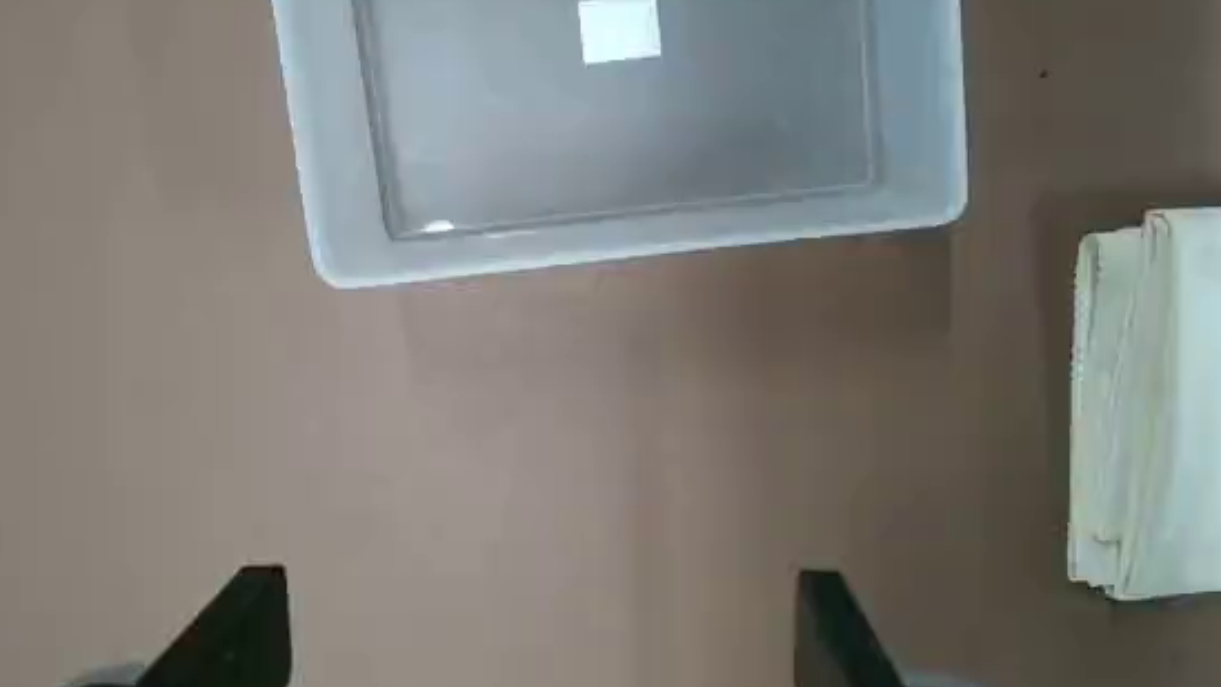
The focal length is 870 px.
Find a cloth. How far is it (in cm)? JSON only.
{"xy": [1184, 445], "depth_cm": 52.8}
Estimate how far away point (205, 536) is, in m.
0.563
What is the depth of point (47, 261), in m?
0.534
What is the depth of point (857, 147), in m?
0.518
